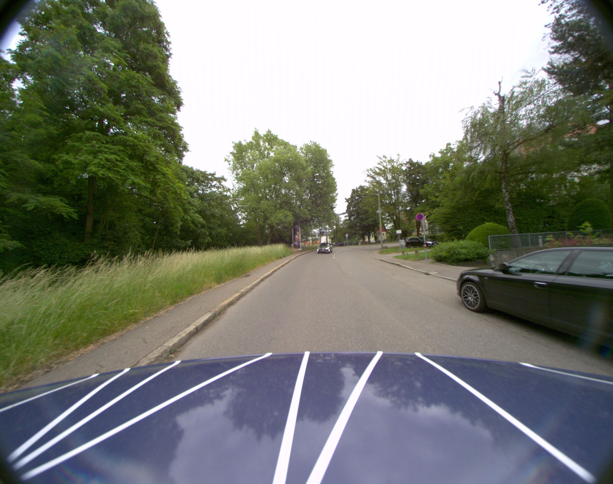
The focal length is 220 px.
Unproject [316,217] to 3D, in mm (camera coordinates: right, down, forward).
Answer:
(1480, -4384, 35318)

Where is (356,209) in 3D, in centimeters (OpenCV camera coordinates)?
(1459, -1048, 6399)

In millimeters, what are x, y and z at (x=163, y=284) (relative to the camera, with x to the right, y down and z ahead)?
(-3921, 1081, 5840)

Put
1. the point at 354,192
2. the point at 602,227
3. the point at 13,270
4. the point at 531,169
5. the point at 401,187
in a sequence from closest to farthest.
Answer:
the point at 13,270
the point at 602,227
the point at 531,169
the point at 401,187
the point at 354,192

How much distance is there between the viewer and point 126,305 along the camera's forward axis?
459 cm

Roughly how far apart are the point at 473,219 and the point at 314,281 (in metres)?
13.5

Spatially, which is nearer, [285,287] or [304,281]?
[285,287]

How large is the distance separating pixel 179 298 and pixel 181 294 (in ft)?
0.82

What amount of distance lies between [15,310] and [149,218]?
55.4 ft

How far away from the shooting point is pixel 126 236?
10.5 meters

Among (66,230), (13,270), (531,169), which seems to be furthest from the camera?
(531,169)

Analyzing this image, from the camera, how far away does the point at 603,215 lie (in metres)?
13.7

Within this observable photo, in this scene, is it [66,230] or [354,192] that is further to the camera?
[354,192]

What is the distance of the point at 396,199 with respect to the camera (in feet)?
123

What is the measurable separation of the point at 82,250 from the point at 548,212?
2936 cm

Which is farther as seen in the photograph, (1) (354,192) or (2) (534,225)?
(1) (354,192)

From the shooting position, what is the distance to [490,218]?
50.6 ft

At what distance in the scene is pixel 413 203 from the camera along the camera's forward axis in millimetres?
34935

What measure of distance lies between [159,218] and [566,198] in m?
33.9

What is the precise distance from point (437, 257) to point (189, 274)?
41.5 ft

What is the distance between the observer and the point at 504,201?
14.3 m

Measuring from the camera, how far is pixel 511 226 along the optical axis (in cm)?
1455

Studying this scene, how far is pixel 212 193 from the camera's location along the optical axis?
25984 millimetres
